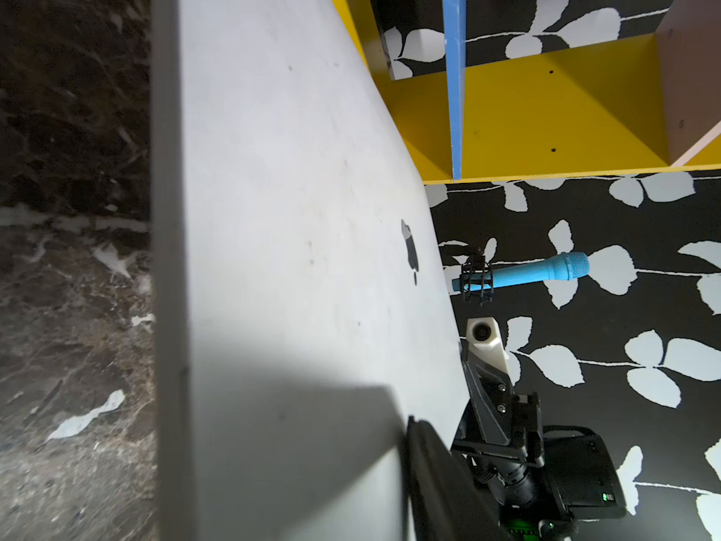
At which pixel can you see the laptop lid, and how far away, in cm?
(298, 211), 6 centimetres
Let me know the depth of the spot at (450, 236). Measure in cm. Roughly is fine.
84 centimetres.
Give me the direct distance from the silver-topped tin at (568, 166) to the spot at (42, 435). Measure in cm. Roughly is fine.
No silver-topped tin in view.
